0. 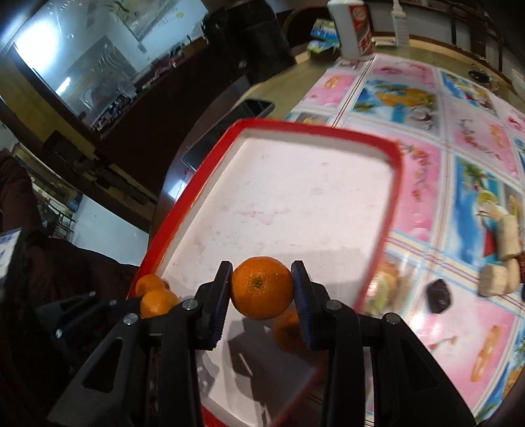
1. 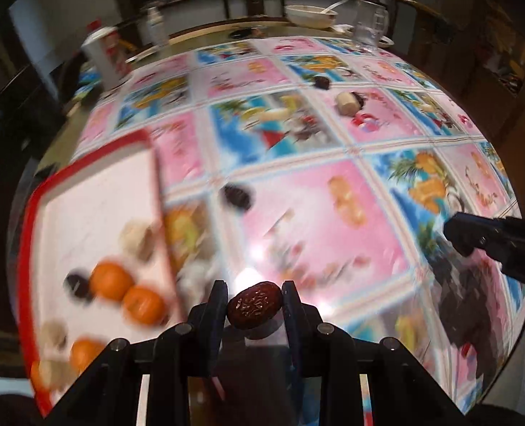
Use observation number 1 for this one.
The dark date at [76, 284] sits 13.1 centimeters from the camera.
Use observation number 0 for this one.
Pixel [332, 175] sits 18.8 centimeters from the camera.
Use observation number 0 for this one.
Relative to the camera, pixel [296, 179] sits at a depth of 20.2 centimeters.
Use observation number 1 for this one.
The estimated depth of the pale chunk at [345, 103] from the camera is 23.6 centimeters.
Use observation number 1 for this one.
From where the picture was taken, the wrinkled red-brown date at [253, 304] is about 10.1 centimeters away.
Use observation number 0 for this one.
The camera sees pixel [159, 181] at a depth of 113.1 centimeters.
